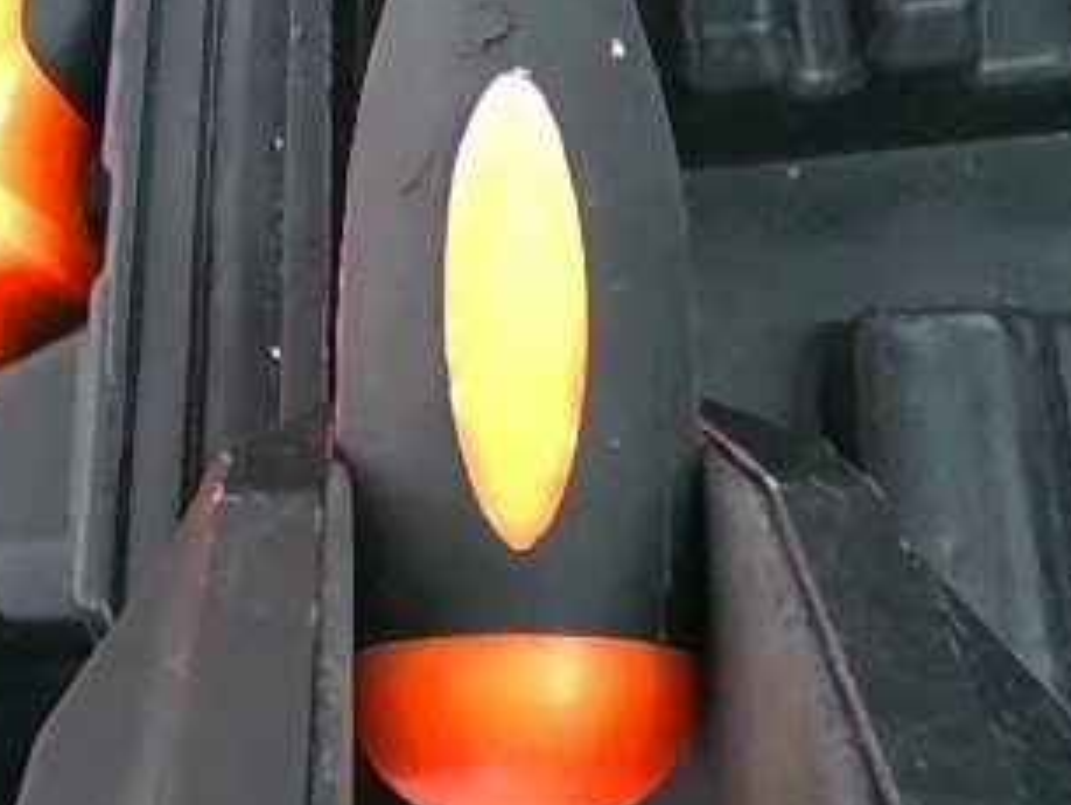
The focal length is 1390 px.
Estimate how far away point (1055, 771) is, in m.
0.062
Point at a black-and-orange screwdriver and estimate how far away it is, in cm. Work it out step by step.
Position in the image: (519, 341)
Endpoints: (348, 182), (677, 182)
Apparent size = 677 − 348 = 329 px
True size ≈ 2.1 cm
Distance from the camera = focal length × true size / apparent size = 1390 × 2.1 / 329 = 8.9 cm
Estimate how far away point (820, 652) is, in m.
0.067
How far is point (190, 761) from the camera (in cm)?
6.2
